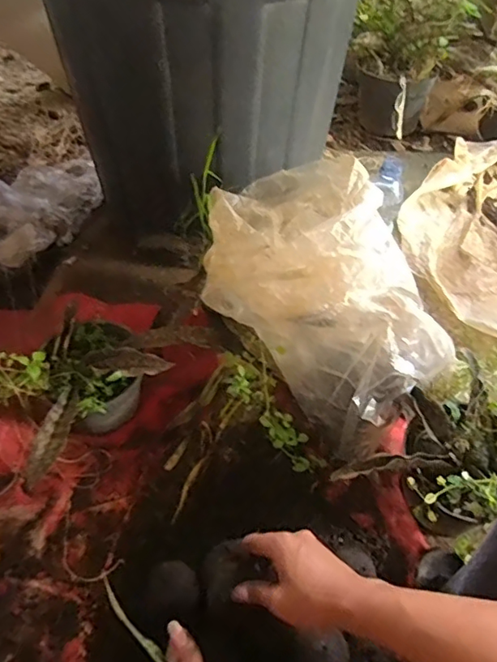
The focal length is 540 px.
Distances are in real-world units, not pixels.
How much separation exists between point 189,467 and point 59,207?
54.6 cm

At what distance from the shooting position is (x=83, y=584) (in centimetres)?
64.4

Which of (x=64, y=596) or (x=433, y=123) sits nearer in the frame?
(x=64, y=596)

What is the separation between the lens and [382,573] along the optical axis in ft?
2.09

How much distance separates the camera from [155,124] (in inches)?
27.16

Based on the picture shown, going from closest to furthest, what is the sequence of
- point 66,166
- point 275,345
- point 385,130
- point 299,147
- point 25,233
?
1. point 275,345
2. point 299,147
3. point 25,233
4. point 66,166
5. point 385,130

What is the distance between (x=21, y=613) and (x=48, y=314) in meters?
0.40

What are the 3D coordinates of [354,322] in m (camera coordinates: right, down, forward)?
(0.119, -0.012, 0.586)

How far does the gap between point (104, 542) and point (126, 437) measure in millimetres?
126

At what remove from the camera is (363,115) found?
48.79 inches

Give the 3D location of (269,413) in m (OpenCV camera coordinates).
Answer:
(0.028, 0.098, 0.662)

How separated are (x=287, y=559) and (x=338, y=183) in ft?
1.42

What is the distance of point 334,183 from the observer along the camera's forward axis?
26.21 inches

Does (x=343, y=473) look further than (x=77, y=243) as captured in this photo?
No

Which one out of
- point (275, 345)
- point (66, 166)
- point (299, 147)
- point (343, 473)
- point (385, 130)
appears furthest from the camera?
point (385, 130)

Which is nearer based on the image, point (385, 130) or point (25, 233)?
point (25, 233)

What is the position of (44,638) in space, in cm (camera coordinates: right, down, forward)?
(-20.9, 31.6, 61.0)

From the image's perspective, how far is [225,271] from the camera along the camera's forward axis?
0.63 m

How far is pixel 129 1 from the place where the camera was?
56.2 centimetres

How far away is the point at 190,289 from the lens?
0.75 metres

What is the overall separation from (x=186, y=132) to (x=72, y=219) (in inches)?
14.91

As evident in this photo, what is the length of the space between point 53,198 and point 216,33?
523 millimetres

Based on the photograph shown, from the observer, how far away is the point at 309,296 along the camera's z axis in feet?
1.97
